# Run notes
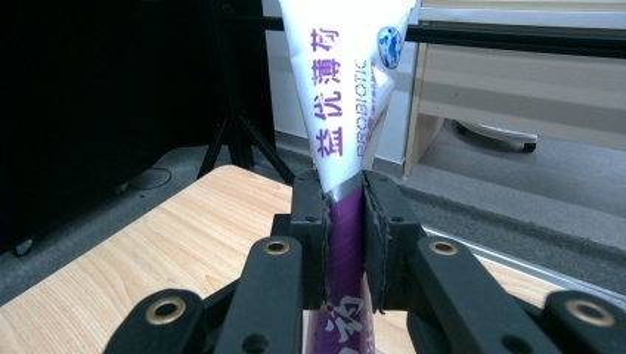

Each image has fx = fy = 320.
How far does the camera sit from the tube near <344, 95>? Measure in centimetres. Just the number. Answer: 8.8
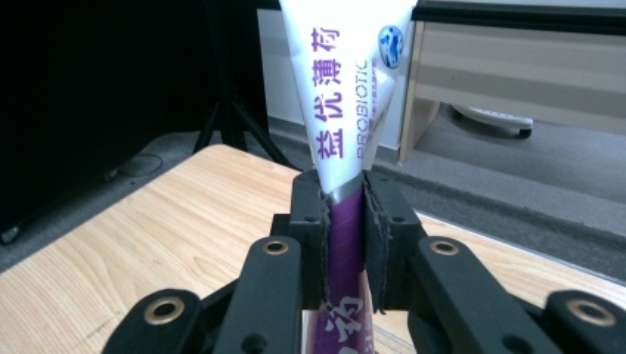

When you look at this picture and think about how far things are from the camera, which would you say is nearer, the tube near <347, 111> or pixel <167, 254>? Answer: tube near <347, 111>
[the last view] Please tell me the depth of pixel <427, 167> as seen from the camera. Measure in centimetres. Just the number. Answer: 146.6
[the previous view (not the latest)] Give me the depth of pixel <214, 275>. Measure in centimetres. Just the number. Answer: 36.3
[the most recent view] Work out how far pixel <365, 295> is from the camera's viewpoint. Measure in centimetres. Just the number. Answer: 9.4
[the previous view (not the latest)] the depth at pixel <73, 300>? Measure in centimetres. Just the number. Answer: 34.4
